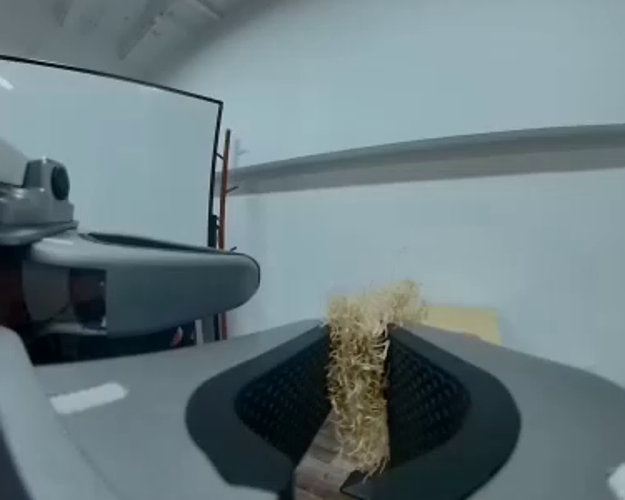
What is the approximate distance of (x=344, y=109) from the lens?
41.80 inches

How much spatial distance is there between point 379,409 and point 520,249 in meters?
1.05

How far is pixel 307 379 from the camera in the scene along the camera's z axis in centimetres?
10.0

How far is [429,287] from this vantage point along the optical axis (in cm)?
103.9

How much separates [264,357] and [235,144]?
166.7 cm

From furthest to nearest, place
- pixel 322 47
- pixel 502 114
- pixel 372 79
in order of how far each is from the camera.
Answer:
pixel 322 47 > pixel 372 79 > pixel 502 114

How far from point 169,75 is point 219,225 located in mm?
2184

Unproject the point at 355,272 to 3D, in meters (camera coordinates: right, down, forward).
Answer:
(0.210, 0.114, 1.242)

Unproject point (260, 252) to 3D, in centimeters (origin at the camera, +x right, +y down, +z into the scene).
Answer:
(-32.4, 2.0, 161.3)

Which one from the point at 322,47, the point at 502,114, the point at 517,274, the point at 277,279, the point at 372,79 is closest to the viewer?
the point at 502,114

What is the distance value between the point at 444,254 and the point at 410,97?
69.9 cm

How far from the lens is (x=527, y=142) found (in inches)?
28.79

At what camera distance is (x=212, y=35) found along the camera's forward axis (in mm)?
1796

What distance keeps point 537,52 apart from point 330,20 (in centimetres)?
111.6

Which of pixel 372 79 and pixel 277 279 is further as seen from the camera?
pixel 277 279

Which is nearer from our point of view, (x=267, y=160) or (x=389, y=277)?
(x=389, y=277)

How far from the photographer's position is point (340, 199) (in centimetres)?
126.2

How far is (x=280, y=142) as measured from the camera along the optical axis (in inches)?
51.09

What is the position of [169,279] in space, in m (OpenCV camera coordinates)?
(-0.054, 0.012, 0.094)

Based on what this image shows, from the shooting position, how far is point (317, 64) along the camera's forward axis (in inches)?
44.75

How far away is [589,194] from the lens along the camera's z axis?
61.1cm

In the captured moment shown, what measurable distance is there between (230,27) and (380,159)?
186.1cm
